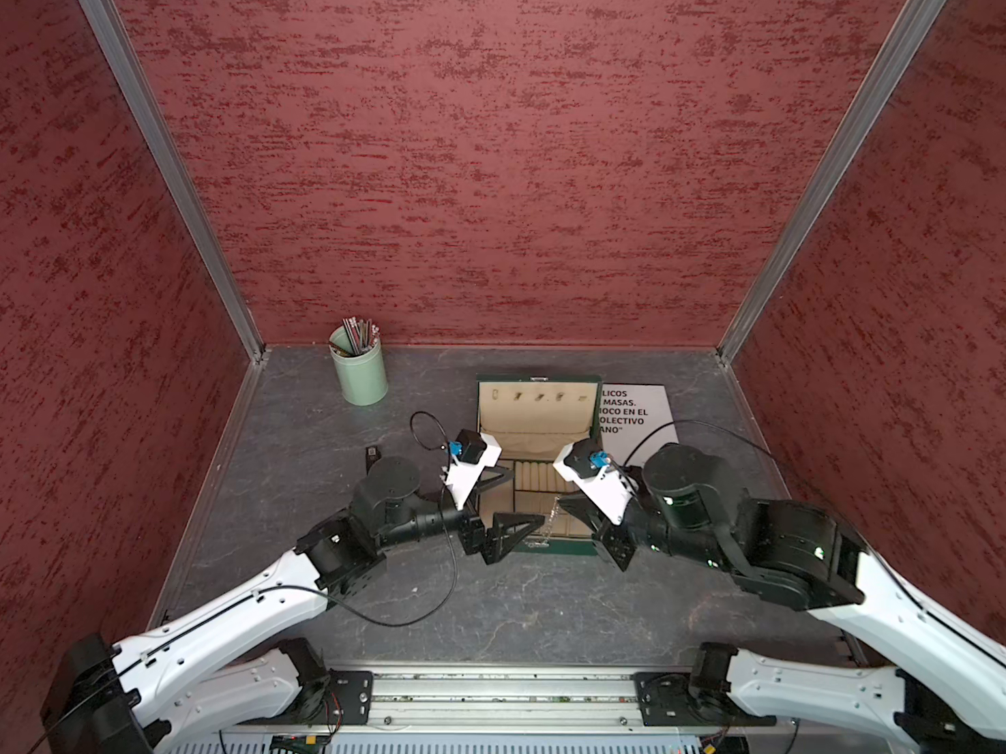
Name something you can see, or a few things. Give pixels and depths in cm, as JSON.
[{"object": "mint green pencil cup", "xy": [363, 378], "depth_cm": 105.7}]
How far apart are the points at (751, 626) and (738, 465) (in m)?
0.327
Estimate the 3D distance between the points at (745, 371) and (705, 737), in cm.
80.5
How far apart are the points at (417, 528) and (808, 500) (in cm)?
84.2
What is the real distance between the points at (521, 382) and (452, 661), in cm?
47.7
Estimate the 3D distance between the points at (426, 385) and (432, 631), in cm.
54.5
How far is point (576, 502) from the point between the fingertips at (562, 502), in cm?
4.4
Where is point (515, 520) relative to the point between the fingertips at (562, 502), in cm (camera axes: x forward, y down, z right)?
-3.8, 1.3, -6.2
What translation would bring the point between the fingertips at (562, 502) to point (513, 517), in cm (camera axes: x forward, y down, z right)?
-3.6, 1.0, -6.5
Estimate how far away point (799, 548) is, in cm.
40.4
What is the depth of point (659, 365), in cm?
120.9
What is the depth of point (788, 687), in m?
0.579
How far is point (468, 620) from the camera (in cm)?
83.2
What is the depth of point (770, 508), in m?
0.449
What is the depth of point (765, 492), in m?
0.998
